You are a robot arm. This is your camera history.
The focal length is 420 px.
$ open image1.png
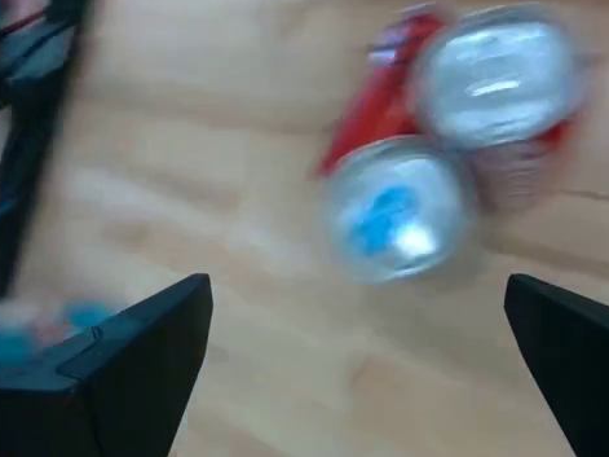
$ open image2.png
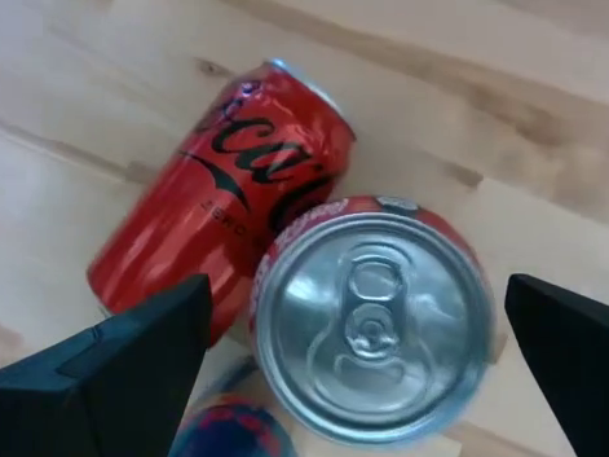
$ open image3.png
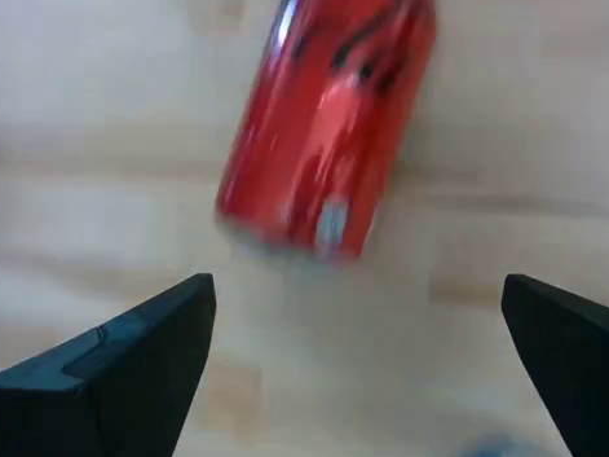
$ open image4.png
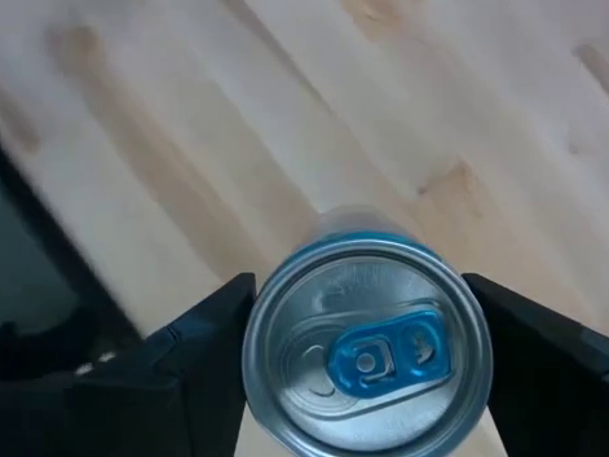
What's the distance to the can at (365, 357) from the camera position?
roughly 9.1 cm

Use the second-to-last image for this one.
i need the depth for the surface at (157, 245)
roughly 25.5 cm

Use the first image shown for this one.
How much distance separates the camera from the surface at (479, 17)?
roughly 15.7 cm

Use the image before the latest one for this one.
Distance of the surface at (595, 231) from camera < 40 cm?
yes

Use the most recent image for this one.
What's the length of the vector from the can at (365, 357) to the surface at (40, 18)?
roughly 32.9 cm

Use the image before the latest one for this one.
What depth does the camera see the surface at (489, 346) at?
roughly 18.4 cm

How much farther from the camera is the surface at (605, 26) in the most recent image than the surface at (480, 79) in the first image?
8.2 cm

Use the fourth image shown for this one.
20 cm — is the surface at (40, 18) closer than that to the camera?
no

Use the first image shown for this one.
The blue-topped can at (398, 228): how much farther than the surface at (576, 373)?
roughly 7.0 cm

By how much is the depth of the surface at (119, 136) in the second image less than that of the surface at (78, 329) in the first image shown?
13.1 cm

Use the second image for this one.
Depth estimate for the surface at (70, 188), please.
roughly 23.7 cm

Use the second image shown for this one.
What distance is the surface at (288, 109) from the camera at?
roughly 16.3 cm

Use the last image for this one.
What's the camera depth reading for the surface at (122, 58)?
roughly 28.6 cm

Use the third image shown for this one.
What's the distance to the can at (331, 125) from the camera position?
roughly 15.0 cm

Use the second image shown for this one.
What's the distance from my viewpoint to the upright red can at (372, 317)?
roughly 9.6 cm

